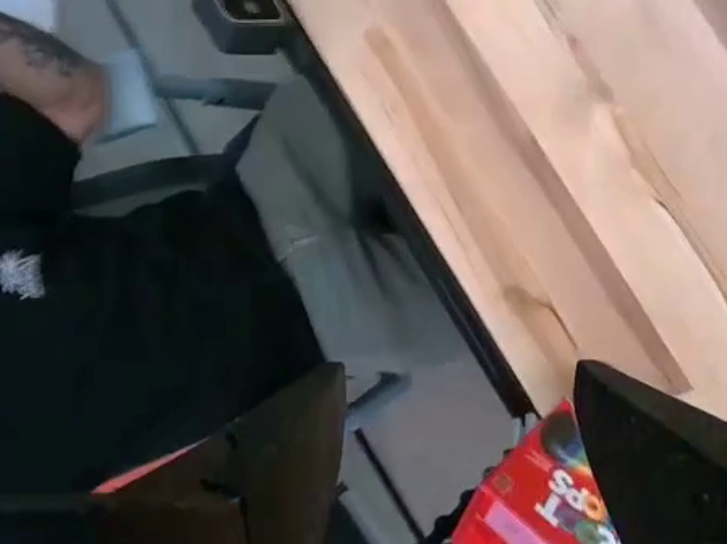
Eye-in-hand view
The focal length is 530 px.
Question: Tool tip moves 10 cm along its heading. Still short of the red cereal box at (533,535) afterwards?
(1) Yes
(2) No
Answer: (2)

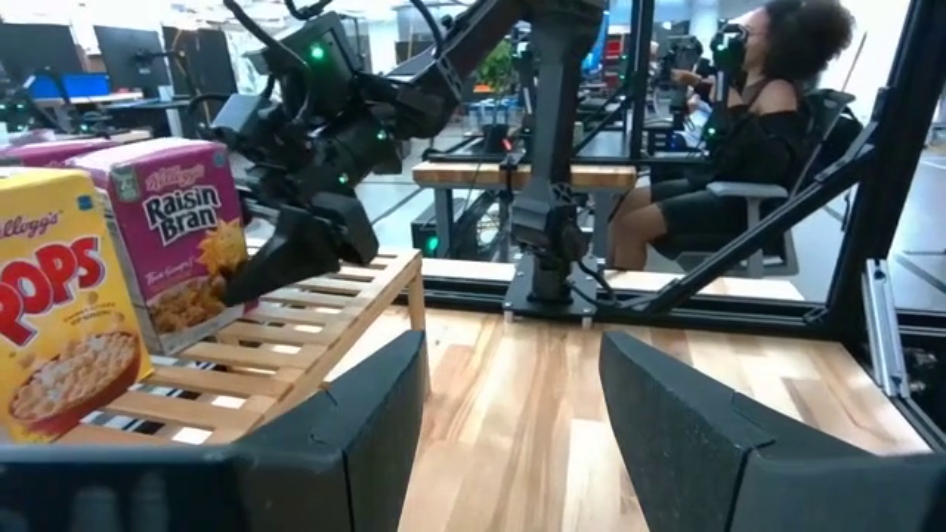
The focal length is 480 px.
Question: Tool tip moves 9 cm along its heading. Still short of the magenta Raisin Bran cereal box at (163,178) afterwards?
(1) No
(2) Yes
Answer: (2)

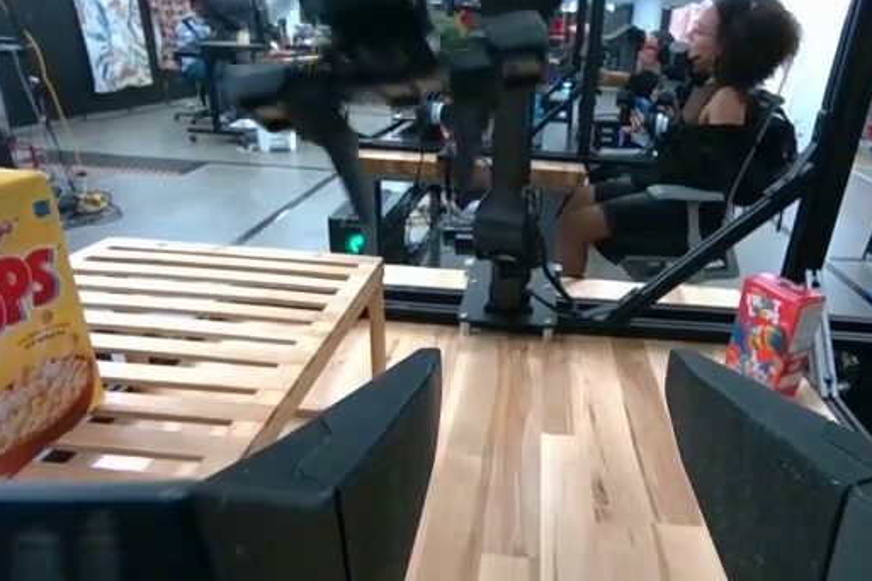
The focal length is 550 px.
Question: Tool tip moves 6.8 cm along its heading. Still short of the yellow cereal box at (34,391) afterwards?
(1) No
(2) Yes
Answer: (2)

